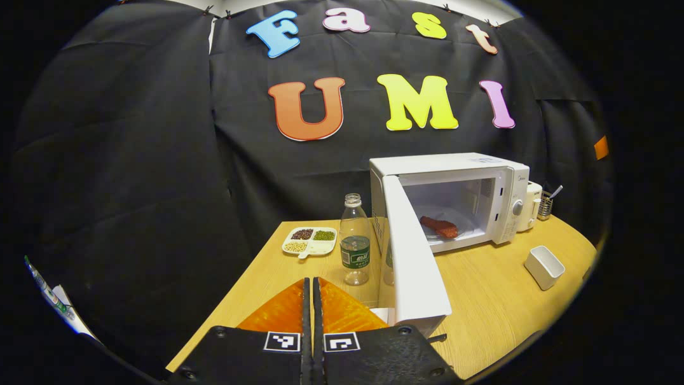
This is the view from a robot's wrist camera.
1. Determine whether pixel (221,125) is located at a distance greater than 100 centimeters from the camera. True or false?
false
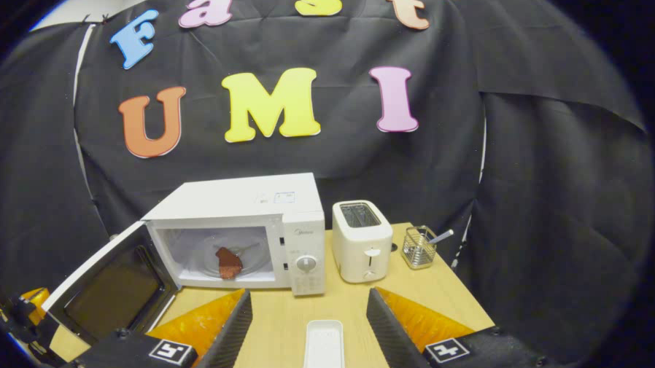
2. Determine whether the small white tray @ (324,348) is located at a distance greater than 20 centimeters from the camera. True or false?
true
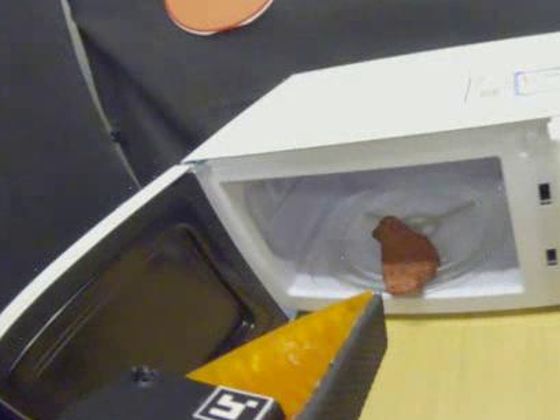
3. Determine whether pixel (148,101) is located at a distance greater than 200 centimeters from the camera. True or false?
false
